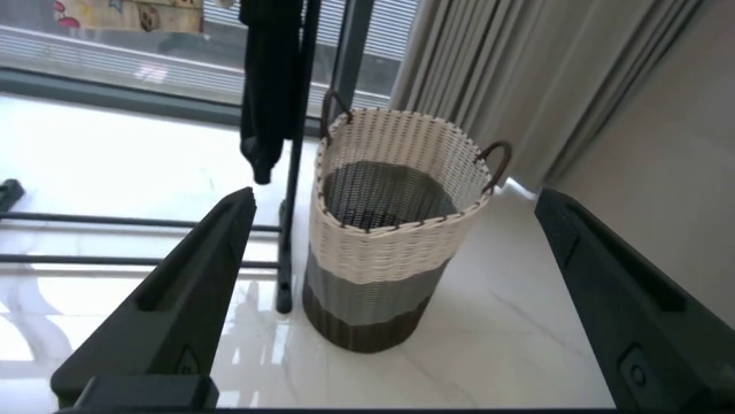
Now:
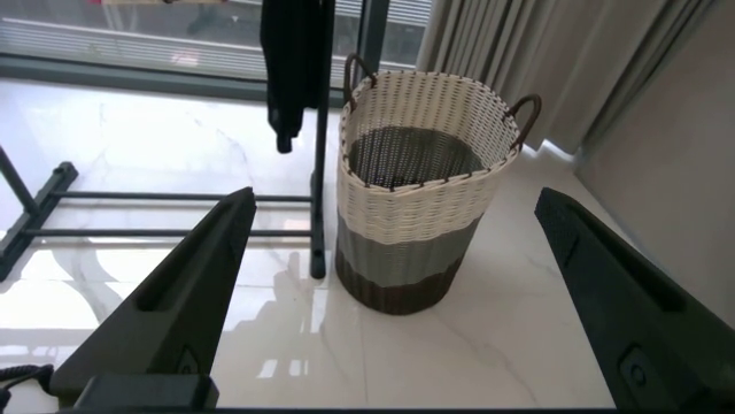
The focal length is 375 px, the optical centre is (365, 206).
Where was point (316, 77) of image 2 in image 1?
[292, 109]
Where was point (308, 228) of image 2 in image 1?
[275, 259]
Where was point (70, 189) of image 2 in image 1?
[14, 209]
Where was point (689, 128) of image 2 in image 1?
[639, 175]
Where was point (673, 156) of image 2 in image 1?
[626, 200]
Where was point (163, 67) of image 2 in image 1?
[129, 83]
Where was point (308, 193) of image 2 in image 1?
[277, 223]
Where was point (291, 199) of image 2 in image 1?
[259, 229]
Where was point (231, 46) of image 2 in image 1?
[204, 68]
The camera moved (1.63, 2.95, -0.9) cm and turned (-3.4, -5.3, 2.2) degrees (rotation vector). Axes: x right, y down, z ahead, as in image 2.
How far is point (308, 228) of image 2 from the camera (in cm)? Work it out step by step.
In image 1: (275, 259)
Lens distortion: small
With the camera's turn undone = (275, 259) rotated by (3.4, 5.3, -2.2) degrees = (313, 238)
Parallax in y = 238 - 228 = 10 px
Pixels from centre = 238 - 206 = 32 px
Depth = (focal length * move down - pixels from centre * move ahead) / parallax = (375 * 2.95 - 32 * (-0.9)) / 10 = (1106.25 - (-28.8)) / 10 = 1135.05 / 10 = 113.5 cm
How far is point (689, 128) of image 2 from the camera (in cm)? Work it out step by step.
In image 1: (639, 175)
Lens distortion: small
With the camera's turn undone = (639, 175) rotated by (3.4, 5.3, -2.2) degrees = (697, 137)
Parallax in y = 137 - 128 = 9 px, too small to triangulate
Estimated depth: about 120.6 cm
